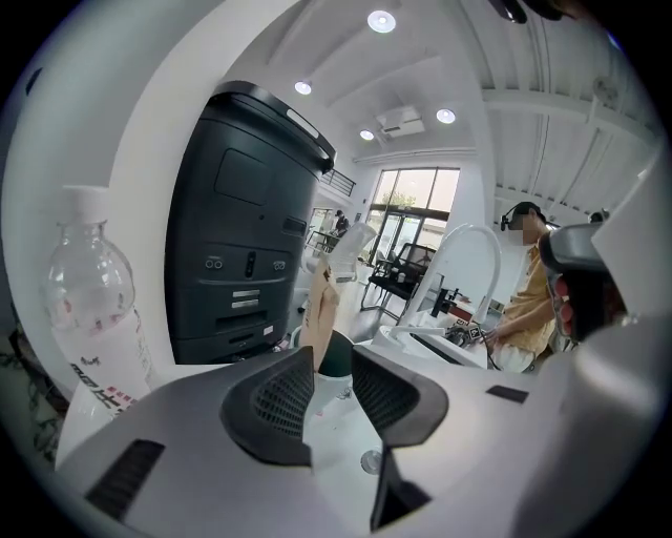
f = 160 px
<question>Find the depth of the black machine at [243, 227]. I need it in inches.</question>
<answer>It's roughly 16.0 in from the lens.</answer>
